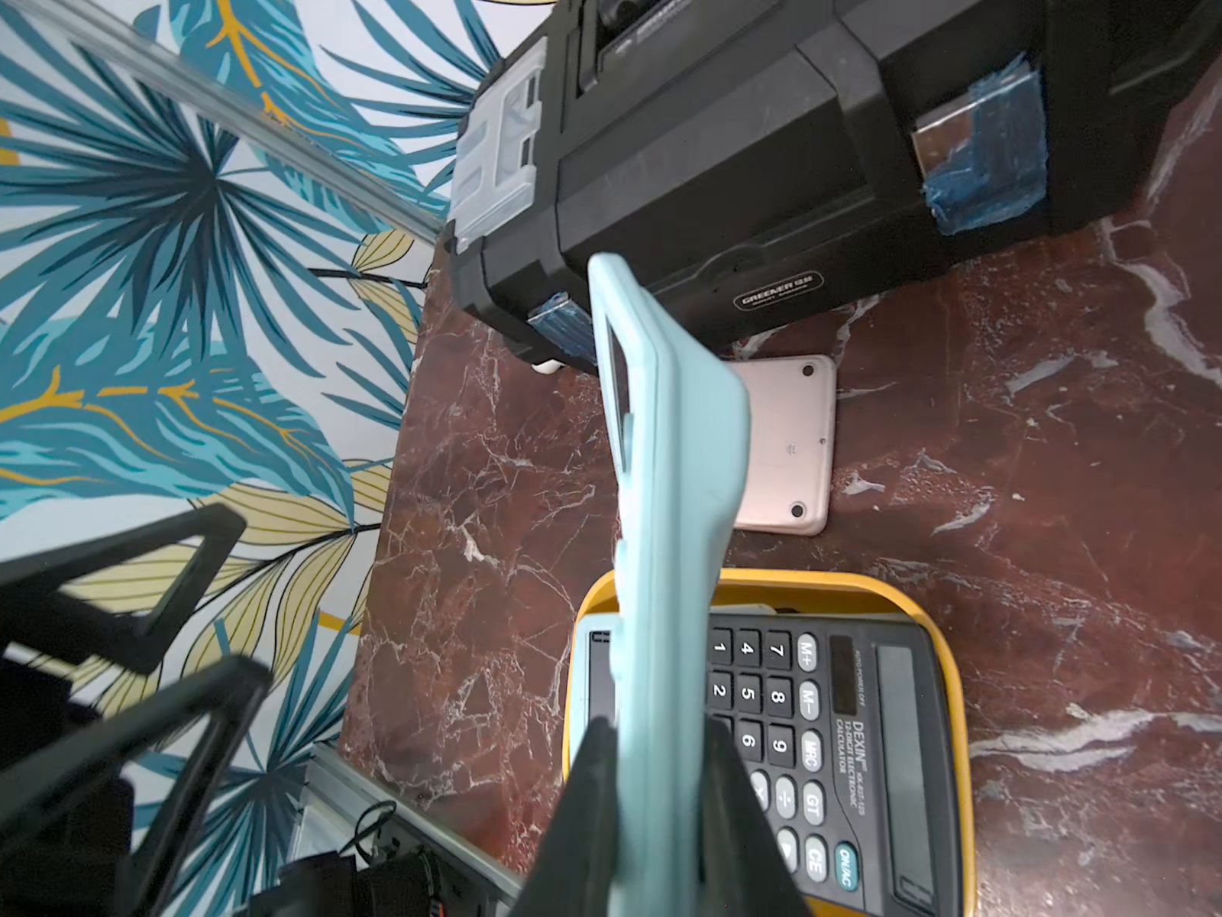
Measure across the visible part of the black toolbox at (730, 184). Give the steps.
Real size ≈ 41.4 cm
Edge pixels: (452, 184), (1138, 184)
Size in the image = 1138 - 452 = 686 px
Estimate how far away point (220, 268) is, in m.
0.645
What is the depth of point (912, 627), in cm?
23.9
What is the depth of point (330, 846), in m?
0.613
